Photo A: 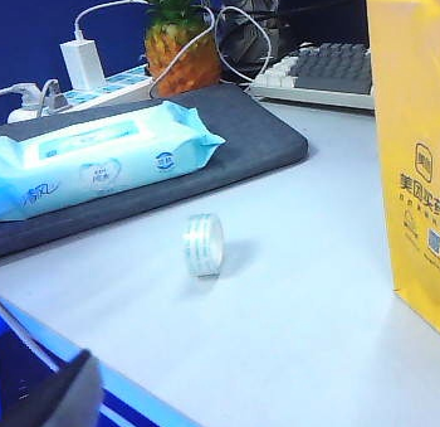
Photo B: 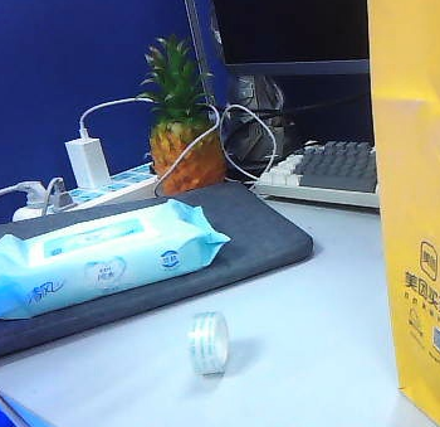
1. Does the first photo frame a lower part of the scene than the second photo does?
yes
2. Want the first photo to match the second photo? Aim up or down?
up
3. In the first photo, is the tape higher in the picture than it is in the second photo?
yes
